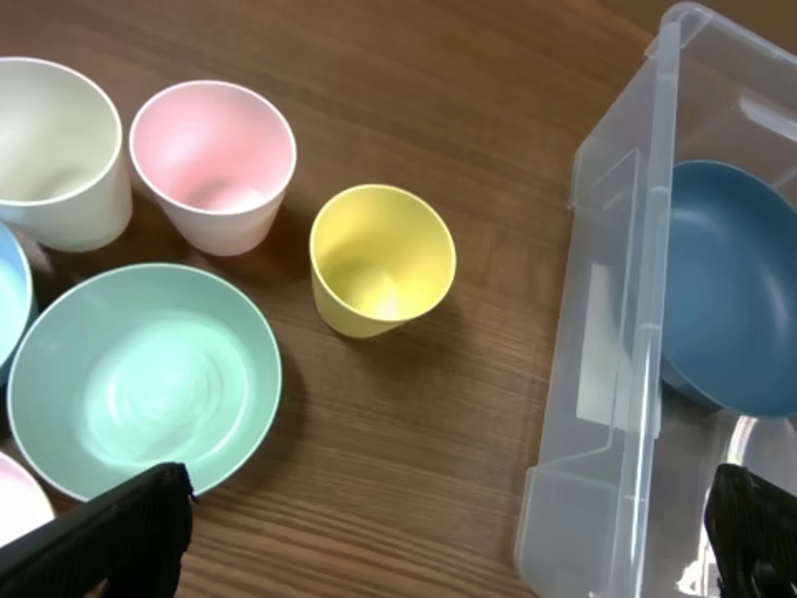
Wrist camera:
Suppose a hand passes sideways just in front of the lens, blocking the pink cup at (213, 147) earlier than the yellow cup at (382, 248). From which side, right or left, did it enter?
Left

Looking from the camera, should the label 'the yellow cup at (382, 248) is on the left of the pink cup at (213, 147)' be rejected?
Yes

